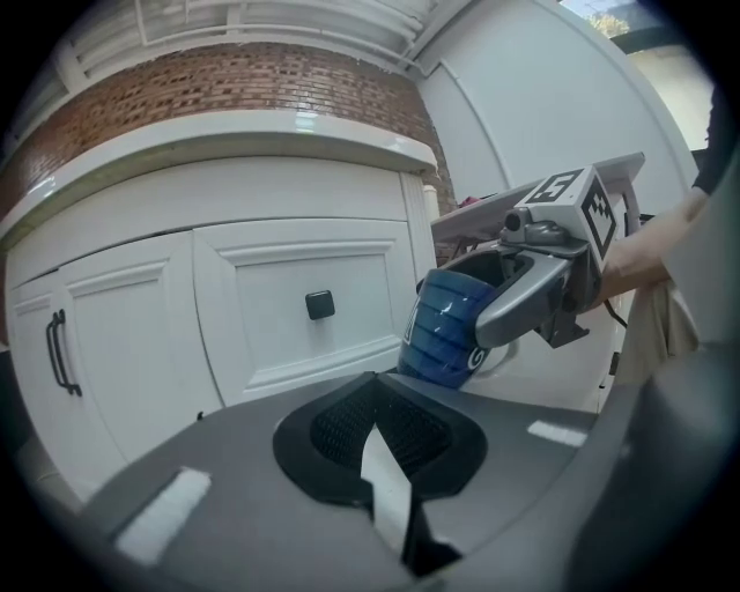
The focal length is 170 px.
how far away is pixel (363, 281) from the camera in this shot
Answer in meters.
0.233 m.
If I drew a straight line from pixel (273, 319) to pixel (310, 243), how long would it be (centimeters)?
9.9 cm.
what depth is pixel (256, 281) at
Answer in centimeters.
17.4 cm.
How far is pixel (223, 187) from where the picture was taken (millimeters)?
151 mm.
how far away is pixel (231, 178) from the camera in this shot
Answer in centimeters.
15.4 cm.
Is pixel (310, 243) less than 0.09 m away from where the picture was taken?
No.
